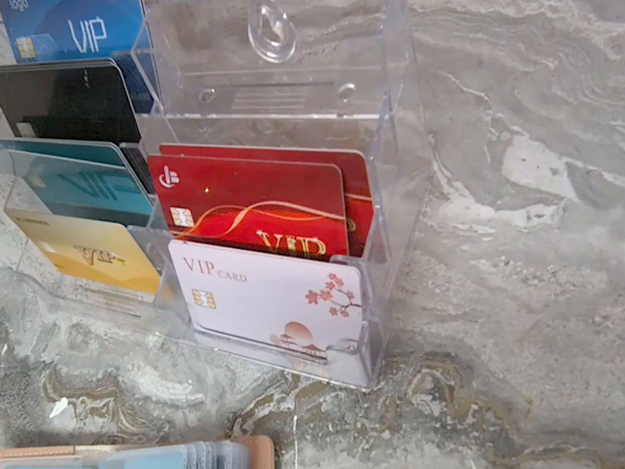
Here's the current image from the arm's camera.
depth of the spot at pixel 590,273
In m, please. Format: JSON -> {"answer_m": 0.217}
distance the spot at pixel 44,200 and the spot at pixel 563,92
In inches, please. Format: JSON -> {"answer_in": 9.9}
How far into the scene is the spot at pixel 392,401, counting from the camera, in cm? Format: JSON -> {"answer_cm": 21.4}
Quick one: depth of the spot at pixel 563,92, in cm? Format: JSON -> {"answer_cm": 25.8}
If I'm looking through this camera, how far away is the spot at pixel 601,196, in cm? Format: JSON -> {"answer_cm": 23.0}
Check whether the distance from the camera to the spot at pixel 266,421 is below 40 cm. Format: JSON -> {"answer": true}
